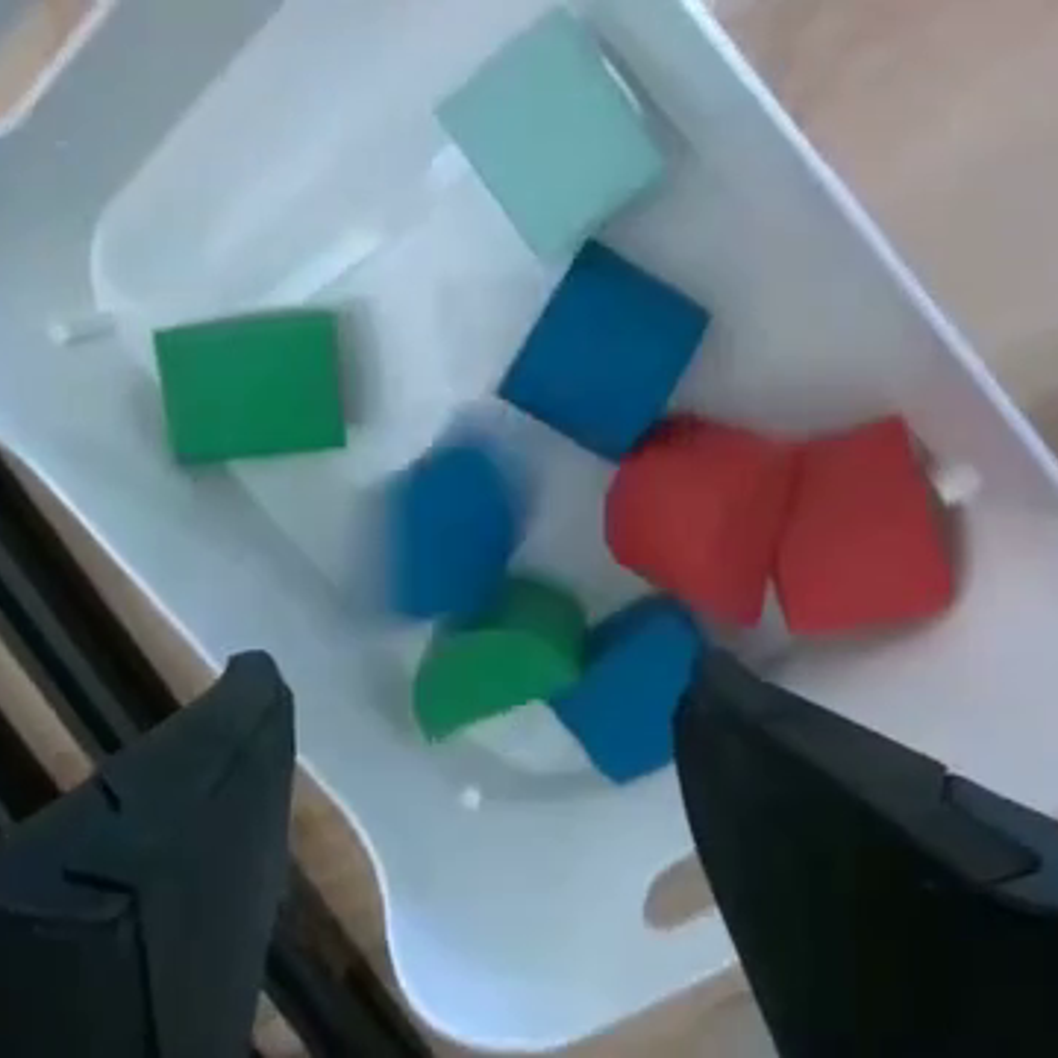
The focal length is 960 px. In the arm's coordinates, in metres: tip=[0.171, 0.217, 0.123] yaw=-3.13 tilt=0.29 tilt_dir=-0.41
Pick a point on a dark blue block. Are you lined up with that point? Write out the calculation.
Dark blue block: at (454, 498)
Going straight down, the gripper lands at: (574, 506)
Error right in the image: about -0.025 m
Error up in the image: about 0.003 m
Image right, in the arm's axes = (cos(yaw), sin(yaw)) = (cos(-3.13), sin(-3.13)) = (-1.000, -0.012)
Image up, in the arm's axes = (-sin(yaw), cos(yaw)) = (0.012, -1.000)
Move = error right * image right + error up * image up = -0.025 * (-1.000, -0.012) + 0.003 * (0.012, -1.000) = (0.025, -0.003) m
Goal = tip + move = (0.171, 0.217) + (0.025, -0.003) = (0.196, 0.214) m
Distance to move = sqrt(0.025^2 + (-0.003)^2) = 0.025 m
Lined up (within 0.02 m)? 0.025 >= 0.02, so no
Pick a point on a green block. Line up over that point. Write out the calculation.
Green block: at (251, 365)
Going straight down, the gripper lands at: (574, 506)
Error right in the image: about -0.070 m
Error up in the image: about 0.033 m
Image right, in the arm's axes = (cos(yaw), sin(yaw)) = (cos(-3.13), sin(-3.13)) = (-1.000, -0.012)
Image up, in the arm's axes = (-sin(yaw), cos(yaw)) = (0.012, -1.000)
Move = error right * image right + error up * image up = -0.070 * (-1.000, -0.012) + 0.033 * (0.012, -1.000) = (0.070, -0.032) m
Goal = tip + move = (0.171, 0.217) + (0.070, -0.032) = (0.241, 0.185) m
Distance to move = sqrt(0.070^2 + (-0.032)^2) = 0.077 m
Lined up already (within 0.02 m)? 0.077 >= 0.02, so no
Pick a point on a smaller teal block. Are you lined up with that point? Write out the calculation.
Smaller teal block: at (545, 127)
Going straight down, the gripper lands at: (574, 506)
Error right in the image: about -0.007 m
Error up in the image: about 0.081 m
Image right, in the arm's axes = (cos(yaw), sin(yaw)) = (cos(-3.13), sin(-3.13)) = (-1.000, -0.012)
Image up, in the arm's axes = (-sin(yaw), cos(yaw)) = (0.012, -1.000)
Move = error right * image right + error up * image up = -0.007 * (-1.000, -0.012) + 0.081 * (0.012, -1.000) = (0.008, -0.081) m
Goal = tip + move = (0.171, 0.217) + (0.008, -0.081) = (0.179, 0.136) m
Distance to move = sqrt(0.008^2 + (-0.081)^2) = 0.081 m
Lined up (within 0.02 m)? 0.081 >= 0.02, so no
